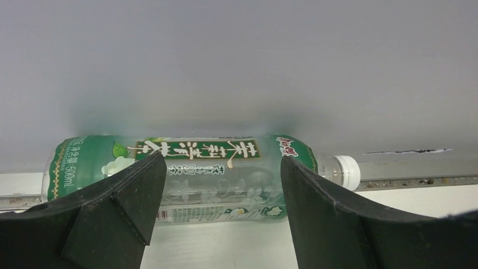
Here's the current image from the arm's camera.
If the cap @ <349, 165> were pushed straight toward the bottle @ <222, 187>, which way would it move from the camera's view, left or right?
a: right
b: left
-> b
To guide a person at the camera from the bottle @ <222, 187> to the cap @ <349, 165>, do I say go right or left?
a: left
b: right
-> b
